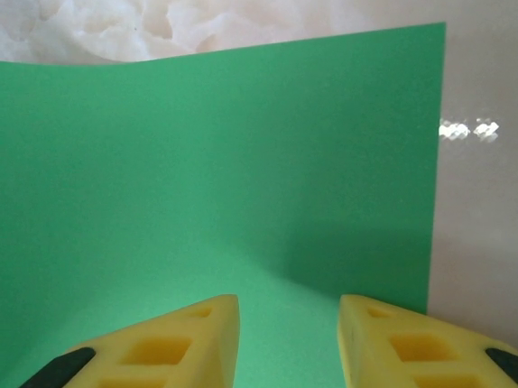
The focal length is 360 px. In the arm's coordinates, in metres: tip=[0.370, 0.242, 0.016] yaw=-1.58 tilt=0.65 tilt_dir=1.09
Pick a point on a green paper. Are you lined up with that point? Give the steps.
Green paper: pixel (263, 173)
Spot straight below the gripper: (304, 300)
Gap right in the picture ~ -0.012 m
Gap up in the picture ~ 0.035 m
Picture right, in the arm's axes = (cos(yaw), sin(yaw)) = (cos(-1.58), sin(-1.58)) = (-0.009, -1.000)
Picture up, in the arm's axes = (-sin(yaw), cos(yaw)) = (1.000, -0.009)
Move = gap right * picture right + gap up * picture up = -0.012 * (-0.009, -1.000) + 0.035 * (1.000, -0.009) = (0.035, 0.012) m
New position = tip + move = (0.370, 0.242) + (0.035, 0.012) = (0.405, 0.254) m
Length of the move = sqrt(0.035**2 + 0.012**2) = 0.037 m
Lined up (within 0.02 m)? 0.037 >= 0.02, so no
